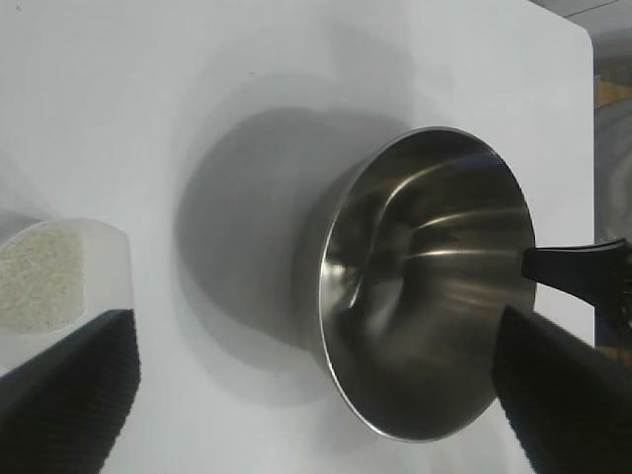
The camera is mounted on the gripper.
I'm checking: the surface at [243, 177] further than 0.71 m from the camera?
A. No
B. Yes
A
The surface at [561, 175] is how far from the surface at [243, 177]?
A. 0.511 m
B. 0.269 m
A
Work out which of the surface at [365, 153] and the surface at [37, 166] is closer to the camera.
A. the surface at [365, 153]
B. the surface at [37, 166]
B
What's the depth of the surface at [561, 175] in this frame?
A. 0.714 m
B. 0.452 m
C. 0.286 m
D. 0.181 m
A
